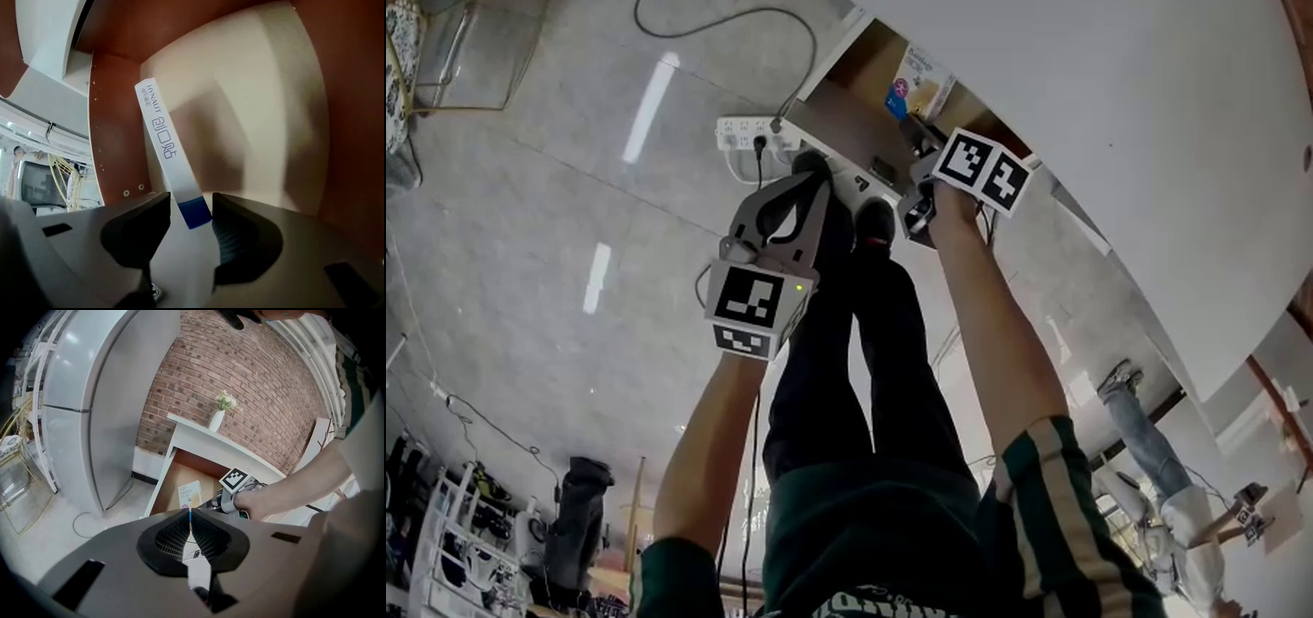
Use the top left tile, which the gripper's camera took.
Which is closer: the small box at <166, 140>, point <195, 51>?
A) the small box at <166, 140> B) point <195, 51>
A
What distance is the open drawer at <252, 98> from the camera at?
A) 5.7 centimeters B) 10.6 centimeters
B
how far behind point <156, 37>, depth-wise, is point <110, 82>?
2.1 centimeters
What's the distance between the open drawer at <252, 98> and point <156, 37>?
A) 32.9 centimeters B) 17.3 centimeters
B
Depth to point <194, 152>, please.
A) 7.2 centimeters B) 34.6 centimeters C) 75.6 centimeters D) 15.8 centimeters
D
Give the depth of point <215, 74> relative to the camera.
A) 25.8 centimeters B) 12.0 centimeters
B
